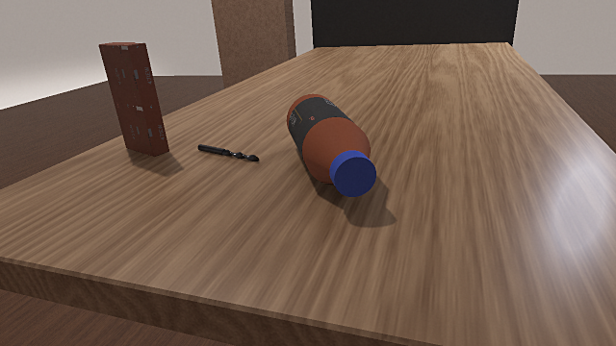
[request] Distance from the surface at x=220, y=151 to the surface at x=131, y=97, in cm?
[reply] 10.2
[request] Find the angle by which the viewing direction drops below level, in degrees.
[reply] 24
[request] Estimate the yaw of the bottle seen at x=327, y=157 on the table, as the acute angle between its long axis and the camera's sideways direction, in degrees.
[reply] 79
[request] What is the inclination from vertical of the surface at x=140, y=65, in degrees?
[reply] 0
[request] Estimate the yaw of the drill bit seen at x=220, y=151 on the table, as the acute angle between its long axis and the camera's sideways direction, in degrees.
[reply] 33
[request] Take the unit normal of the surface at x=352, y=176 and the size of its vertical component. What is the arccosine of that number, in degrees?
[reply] 90
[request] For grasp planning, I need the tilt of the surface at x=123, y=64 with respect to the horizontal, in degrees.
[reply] 90
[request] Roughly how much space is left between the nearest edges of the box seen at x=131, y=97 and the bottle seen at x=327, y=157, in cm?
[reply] 12.7
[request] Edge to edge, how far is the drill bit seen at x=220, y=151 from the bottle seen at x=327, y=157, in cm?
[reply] 3.7
